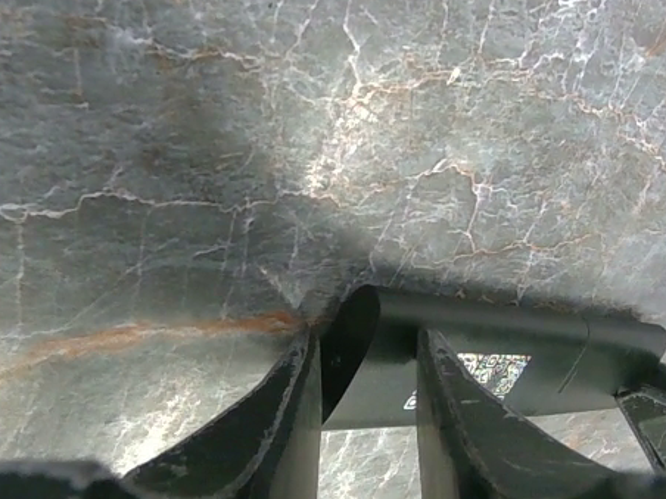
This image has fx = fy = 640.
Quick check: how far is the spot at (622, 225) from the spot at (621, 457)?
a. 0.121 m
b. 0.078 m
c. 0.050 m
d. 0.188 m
d. 0.188 m
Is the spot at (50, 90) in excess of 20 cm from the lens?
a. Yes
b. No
b. No
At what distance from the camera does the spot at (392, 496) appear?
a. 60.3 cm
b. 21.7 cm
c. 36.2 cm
b. 21.7 cm
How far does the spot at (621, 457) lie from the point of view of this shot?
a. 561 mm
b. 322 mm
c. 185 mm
b. 322 mm
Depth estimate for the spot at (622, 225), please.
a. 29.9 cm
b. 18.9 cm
b. 18.9 cm
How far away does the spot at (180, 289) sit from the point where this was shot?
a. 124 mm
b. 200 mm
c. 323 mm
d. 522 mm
a. 124 mm
